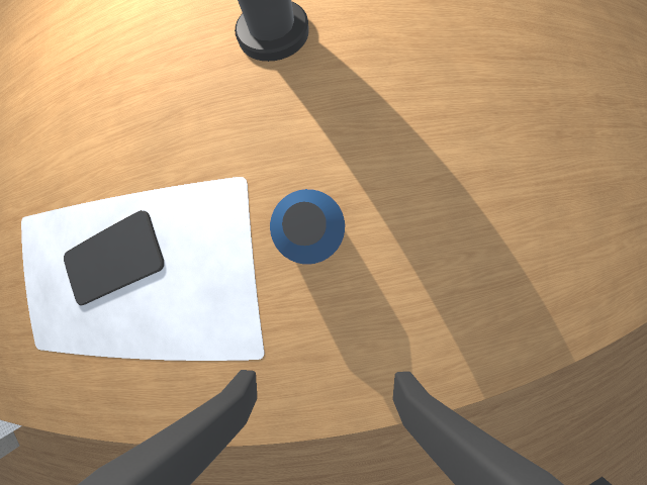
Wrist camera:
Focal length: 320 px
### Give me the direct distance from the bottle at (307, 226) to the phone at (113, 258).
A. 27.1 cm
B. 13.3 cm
A. 27.1 cm

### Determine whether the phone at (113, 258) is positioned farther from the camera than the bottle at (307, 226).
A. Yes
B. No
A. Yes

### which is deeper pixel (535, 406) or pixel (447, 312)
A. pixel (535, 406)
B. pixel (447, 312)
A. pixel (535, 406)

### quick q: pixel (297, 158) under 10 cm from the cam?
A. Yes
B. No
B. No

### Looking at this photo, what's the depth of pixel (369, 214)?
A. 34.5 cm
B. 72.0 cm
A. 34.5 cm

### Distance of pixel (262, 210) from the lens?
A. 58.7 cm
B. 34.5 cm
B. 34.5 cm

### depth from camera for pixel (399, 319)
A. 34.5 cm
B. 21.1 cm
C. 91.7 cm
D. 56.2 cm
A. 34.5 cm

